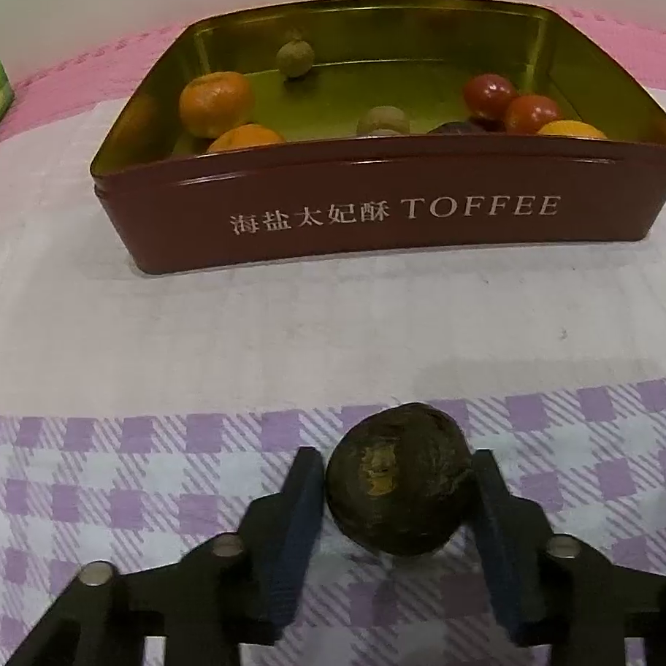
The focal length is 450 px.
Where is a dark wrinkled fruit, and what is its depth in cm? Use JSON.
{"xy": [400, 486], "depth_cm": 10.1}
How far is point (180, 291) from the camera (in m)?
0.16
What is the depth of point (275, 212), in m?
0.15
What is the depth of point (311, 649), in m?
0.10
